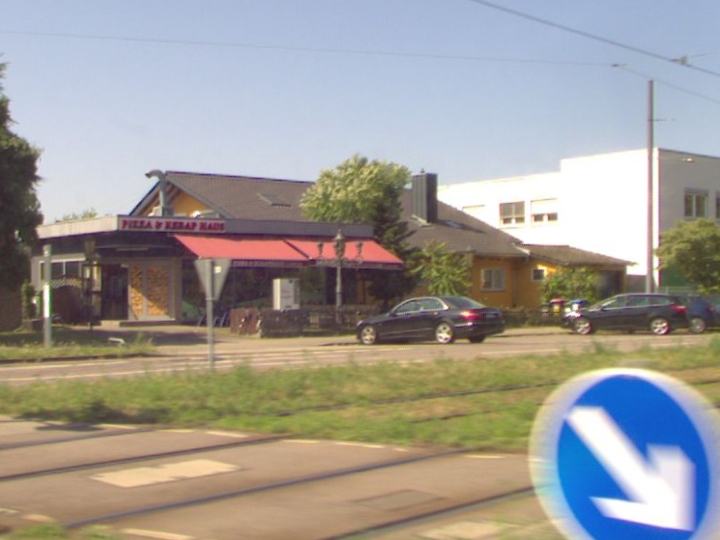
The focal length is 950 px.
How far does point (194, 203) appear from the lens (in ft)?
160

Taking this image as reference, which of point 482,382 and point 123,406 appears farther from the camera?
point 482,382

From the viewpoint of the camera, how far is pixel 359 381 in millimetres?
15162

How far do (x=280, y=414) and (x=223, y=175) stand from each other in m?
39.7

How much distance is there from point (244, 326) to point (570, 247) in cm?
3049

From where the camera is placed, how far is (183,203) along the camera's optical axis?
49.6 m

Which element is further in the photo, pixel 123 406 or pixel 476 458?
pixel 123 406

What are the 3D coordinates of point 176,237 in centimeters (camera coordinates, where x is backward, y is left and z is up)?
(-3441, 681, 118)

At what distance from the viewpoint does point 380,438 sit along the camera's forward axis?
9939 millimetres

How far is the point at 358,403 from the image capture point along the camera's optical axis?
13.2 metres

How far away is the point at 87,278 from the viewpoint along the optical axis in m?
35.3

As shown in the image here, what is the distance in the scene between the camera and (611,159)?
60.0 m

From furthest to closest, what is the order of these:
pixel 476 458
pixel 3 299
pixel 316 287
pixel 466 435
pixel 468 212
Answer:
1. pixel 468 212
2. pixel 316 287
3. pixel 3 299
4. pixel 466 435
5. pixel 476 458

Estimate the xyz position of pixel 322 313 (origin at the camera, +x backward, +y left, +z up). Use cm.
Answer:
(-3387, 142, -148)

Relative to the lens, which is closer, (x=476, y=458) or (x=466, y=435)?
(x=476, y=458)

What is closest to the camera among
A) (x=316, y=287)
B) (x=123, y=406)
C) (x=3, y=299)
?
(x=123, y=406)

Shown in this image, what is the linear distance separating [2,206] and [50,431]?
20.6 metres

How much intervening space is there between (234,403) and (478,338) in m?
18.4

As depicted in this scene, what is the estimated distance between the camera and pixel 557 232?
62660mm

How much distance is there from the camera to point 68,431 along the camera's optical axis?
9.96 meters

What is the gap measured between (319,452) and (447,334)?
65.6 ft

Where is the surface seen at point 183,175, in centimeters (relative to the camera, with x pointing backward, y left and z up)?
(-4857, 925, 474)

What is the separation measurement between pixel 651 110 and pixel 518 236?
1812 cm
